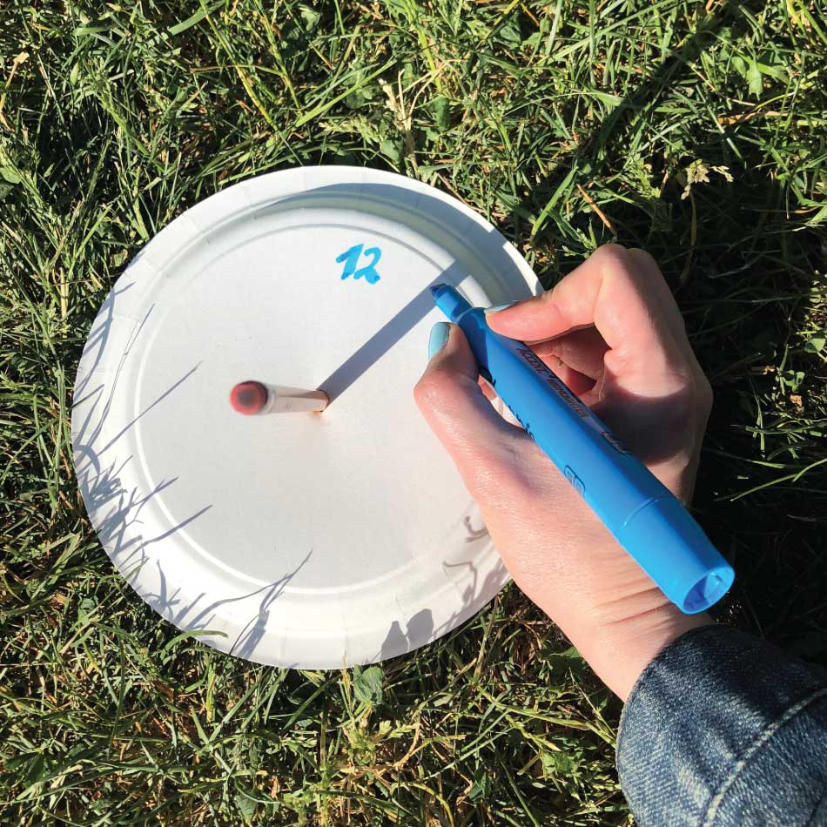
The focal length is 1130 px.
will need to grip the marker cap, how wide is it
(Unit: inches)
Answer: 0.7 inches.
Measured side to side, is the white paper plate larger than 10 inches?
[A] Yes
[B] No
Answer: [B]
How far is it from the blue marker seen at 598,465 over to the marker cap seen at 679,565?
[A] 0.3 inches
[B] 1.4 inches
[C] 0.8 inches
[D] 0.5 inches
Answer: [B]
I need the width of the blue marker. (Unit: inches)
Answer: 0.7 inches.
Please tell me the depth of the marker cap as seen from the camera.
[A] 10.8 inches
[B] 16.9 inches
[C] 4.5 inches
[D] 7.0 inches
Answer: [A]
